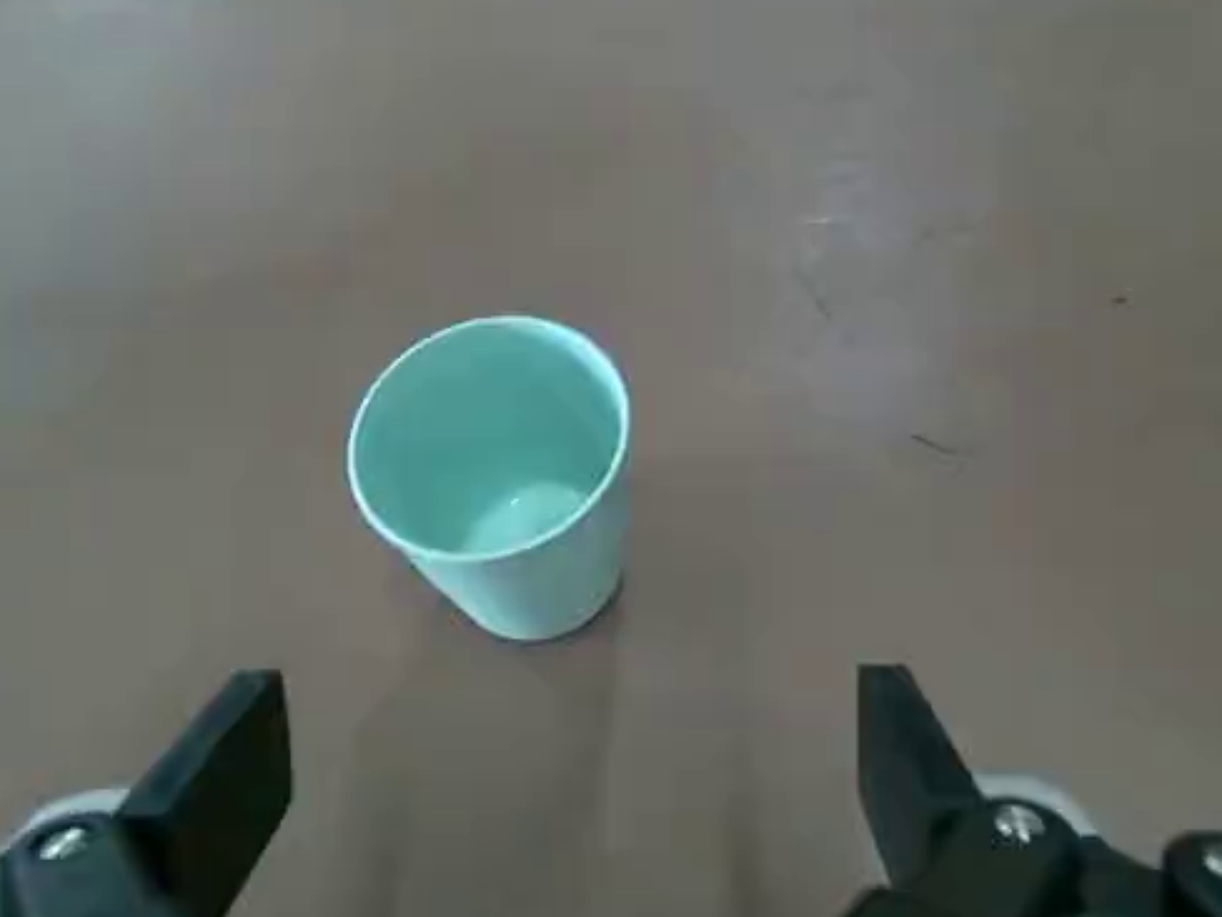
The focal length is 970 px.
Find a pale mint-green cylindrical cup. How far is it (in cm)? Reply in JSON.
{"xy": [489, 442], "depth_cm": 31.6}
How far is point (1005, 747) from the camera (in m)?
0.271
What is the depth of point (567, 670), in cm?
29.8
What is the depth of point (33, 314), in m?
0.417
